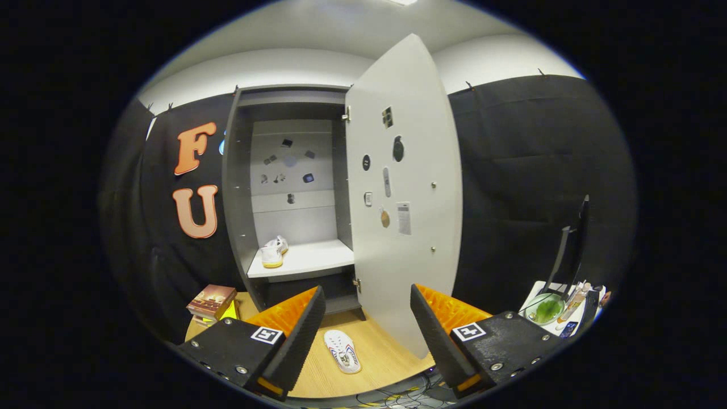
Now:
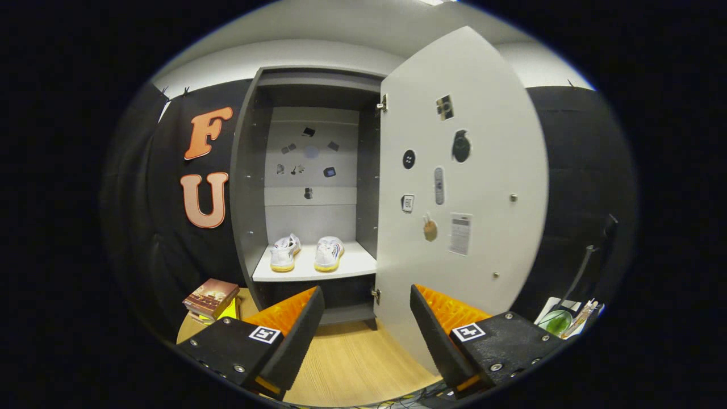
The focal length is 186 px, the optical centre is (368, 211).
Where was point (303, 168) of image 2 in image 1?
[284, 177]
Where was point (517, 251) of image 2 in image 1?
[445, 227]
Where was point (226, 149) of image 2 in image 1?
[215, 163]
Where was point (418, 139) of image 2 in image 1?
[371, 145]
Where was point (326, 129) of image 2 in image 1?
[303, 139]
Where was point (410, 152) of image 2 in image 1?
[366, 156]
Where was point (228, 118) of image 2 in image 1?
[212, 133]
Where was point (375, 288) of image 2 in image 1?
[356, 277]
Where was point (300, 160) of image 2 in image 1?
[281, 169]
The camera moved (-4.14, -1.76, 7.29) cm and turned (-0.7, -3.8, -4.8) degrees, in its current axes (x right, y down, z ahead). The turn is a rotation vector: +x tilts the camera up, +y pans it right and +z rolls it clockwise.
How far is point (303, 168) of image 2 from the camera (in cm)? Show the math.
Same point in image 1: (284, 177)
Lens distortion: too large to triangulate
Depth by eye ~ 62.7 cm
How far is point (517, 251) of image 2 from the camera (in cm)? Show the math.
Same point in image 1: (445, 227)
Lens distortion: too large to triangulate
Depth by eye ~ 13.9 cm
